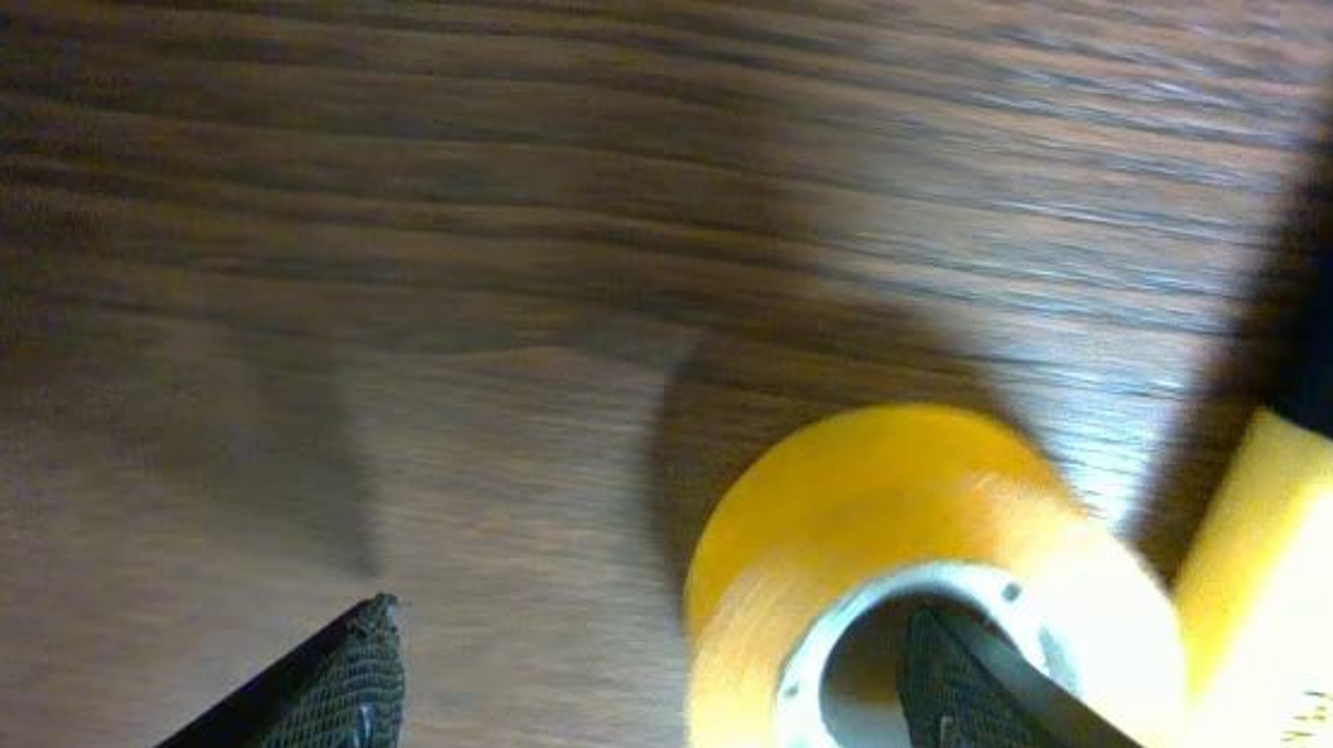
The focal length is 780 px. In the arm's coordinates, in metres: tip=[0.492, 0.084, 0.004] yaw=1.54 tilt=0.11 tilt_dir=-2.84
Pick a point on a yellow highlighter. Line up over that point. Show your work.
Yellow highlighter: at (1302, 580)
Where the gripper would land: (659, 588)
Offset right in the image ≈ 0.071 m
Offset up in the image ≈ 0.013 m
Image right, in the arm's axes = (cos(yaw), sin(yaw)) = (cos(1.54), sin(1.54)) = (0.031, 1.000)
Image up, in the arm's axes = (-sin(yaw), cos(yaw)) = (-1.000, 0.031)
Move = offset right × image right + offset up × image up = 0.071 × (0.031, 1.000) + 0.013 × (-1.000, 0.031) = (-0.011, 0.071) m
Goal = tip + move = (0.492, 0.084) + (-0.011, 0.071) = (0.481, 0.155) m
Distance to move = √((-0.011)² + 0.071²) = 0.072 m
Already lined up (within 0.02 m)? 0.072 ≥ 0.02, so no
